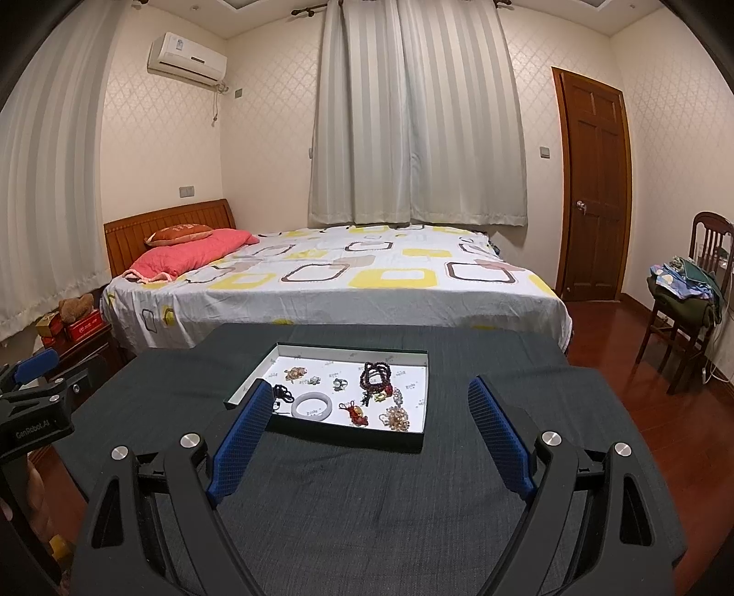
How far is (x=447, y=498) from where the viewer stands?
0.273 meters

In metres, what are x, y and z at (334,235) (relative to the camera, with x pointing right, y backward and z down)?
(-0.239, -1.786, -0.467)

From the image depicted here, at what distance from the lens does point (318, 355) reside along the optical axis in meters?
0.577

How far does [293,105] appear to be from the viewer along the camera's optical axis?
1817 mm

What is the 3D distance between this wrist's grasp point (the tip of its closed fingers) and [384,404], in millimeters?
340

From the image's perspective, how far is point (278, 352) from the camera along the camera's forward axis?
594mm

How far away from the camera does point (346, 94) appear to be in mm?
1688

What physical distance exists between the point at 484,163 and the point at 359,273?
1.480 meters

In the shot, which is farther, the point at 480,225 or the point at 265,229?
the point at 265,229

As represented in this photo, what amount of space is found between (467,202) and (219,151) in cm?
219.4

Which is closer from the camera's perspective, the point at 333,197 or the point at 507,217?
the point at 507,217

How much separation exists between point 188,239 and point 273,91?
1.529m

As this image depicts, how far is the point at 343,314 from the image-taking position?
2.561 ft

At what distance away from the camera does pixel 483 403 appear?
97 mm

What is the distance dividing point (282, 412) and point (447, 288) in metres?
0.516

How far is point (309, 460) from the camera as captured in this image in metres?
0.341

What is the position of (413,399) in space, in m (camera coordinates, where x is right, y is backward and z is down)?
(0.071, -0.451, 0.154)

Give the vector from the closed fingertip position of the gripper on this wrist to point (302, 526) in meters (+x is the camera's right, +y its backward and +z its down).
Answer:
(-0.080, -0.117, 0.218)

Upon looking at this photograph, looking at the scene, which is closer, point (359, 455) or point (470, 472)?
point (470, 472)

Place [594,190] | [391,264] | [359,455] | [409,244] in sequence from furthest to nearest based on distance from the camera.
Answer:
[594,190]
[409,244]
[391,264]
[359,455]

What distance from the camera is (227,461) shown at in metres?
0.069

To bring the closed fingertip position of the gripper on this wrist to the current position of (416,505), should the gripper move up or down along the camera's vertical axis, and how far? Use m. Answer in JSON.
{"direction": "down", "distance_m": 0.197}

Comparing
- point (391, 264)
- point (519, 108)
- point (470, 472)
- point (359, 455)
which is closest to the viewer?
point (470, 472)

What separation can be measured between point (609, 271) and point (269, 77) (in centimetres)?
349.0

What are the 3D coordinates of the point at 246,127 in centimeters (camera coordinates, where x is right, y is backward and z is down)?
(-109.4, -192.6, -158.2)

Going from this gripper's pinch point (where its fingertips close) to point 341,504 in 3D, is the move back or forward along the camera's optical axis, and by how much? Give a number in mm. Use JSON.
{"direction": "forward", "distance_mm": 147}

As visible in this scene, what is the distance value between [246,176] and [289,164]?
437 millimetres
